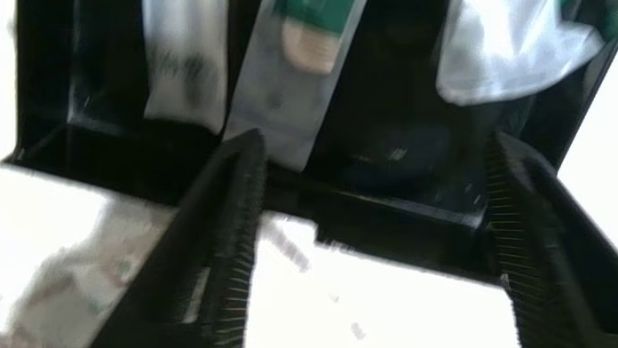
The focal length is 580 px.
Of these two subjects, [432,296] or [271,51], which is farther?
[432,296]

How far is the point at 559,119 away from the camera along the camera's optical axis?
0.220 m

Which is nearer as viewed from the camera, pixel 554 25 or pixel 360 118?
pixel 554 25

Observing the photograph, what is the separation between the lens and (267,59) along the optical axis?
23.6 centimetres

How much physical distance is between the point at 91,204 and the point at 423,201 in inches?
6.30

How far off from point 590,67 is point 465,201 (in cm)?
8.1

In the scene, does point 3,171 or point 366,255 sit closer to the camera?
point 366,255

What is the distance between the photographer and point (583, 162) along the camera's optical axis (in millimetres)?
273

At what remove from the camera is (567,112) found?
0.217 metres

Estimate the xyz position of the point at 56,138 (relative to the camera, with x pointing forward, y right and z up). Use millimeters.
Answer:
(243, -105, 15)

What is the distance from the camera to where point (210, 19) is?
0.228m

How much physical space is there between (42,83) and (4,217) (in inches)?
3.79

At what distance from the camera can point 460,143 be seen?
253 millimetres

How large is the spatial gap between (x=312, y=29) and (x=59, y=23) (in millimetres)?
98

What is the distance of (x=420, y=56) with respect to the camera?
0.780 feet

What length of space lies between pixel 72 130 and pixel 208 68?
67 millimetres

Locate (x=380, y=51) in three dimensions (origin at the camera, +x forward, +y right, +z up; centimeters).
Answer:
(23.8, 2.9, 5.0)

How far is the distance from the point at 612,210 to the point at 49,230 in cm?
28.0

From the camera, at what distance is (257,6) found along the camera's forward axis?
0.229 meters

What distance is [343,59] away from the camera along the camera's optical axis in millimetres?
234

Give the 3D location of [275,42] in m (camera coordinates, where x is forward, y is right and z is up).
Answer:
(0.232, -0.013, 0.053)
